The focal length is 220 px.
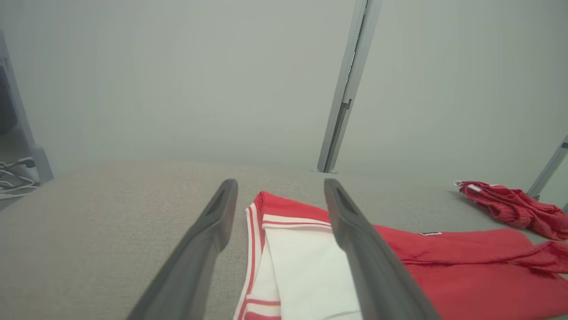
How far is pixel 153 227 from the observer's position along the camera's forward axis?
0.267 metres

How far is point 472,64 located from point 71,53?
1194 mm

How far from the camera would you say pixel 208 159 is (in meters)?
0.725

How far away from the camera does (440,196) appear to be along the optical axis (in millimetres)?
467

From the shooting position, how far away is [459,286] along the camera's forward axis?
0.237 metres

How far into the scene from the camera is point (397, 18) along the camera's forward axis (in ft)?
2.026

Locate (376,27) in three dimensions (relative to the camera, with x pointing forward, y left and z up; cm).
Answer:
(62.6, -26.8, 41.6)

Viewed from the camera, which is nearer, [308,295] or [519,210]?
[308,295]

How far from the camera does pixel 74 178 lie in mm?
345

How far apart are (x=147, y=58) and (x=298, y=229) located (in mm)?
623

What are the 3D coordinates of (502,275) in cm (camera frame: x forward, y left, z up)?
(25.6, -26.9, -13.2)

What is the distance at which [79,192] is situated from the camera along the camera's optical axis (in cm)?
31.3

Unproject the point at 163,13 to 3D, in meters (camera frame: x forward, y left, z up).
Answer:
(0.535, 0.312, 0.399)

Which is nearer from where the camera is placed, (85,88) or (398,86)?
(85,88)

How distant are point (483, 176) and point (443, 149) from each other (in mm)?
265

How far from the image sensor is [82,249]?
0.739 feet

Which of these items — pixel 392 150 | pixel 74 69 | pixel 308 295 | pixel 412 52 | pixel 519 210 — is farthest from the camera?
pixel 392 150

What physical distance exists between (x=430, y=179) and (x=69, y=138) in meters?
1.283

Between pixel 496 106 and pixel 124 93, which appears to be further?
pixel 496 106

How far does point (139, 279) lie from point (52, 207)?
19.5 cm

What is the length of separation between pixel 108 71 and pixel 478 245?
2.901ft

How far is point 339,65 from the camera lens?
25.92 inches

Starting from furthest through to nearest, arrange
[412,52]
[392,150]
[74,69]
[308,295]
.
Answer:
[392,150], [412,52], [74,69], [308,295]
